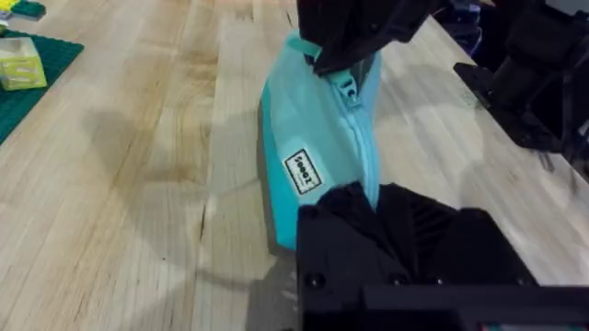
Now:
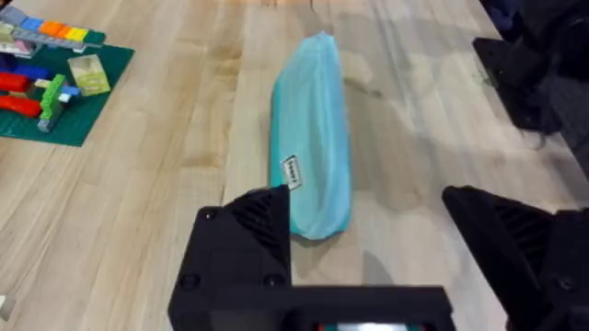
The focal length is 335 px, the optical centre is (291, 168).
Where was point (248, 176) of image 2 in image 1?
[236, 194]
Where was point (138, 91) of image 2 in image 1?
[86, 90]
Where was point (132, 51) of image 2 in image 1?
[80, 47]
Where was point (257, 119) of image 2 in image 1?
[242, 128]
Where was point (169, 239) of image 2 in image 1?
[126, 282]
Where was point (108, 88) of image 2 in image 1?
[43, 83]
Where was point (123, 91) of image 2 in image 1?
[65, 89]
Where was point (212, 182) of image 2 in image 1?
[188, 201]
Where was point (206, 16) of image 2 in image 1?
[175, 21]
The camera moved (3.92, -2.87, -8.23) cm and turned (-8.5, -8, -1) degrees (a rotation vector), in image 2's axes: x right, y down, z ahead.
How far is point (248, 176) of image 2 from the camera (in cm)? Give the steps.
In image 1: (236, 194)
Lens distortion: small
With the camera's turn undone = (236, 194) rotated by (8.5, 8, 1) degrees = (283, 144)
Shift in x = 283 - 248 = 35 px
Pixels from centre = 283 - 291 = -8 px
Depth = (focal length * move right - pixels from centre * move ahead) / shift = (335 * 3.92 - (-8) * (-8.23)) / 35 = (1313.2 - 65.84) / 35 = 1247.36 / 35 = 35.6 cm
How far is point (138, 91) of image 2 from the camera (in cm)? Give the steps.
In image 1: (86, 90)
Lens distortion: small
With the camera's turn undone = (86, 90) rotated by (8.5, 8, 1) degrees = (140, 40)
Shift in y = 40 - 91 = -51 px
Pixels from centre = 40 - 168 = -128 px
Depth = (focal length * move down - pixels from centre * move ahead) / shift = (335 * (-2.87) - (-128) * (-8.23)) / (-51) = (-961.45 - 1053.44) / (-51) = -2014.89 / (-51) = 39.5 cm
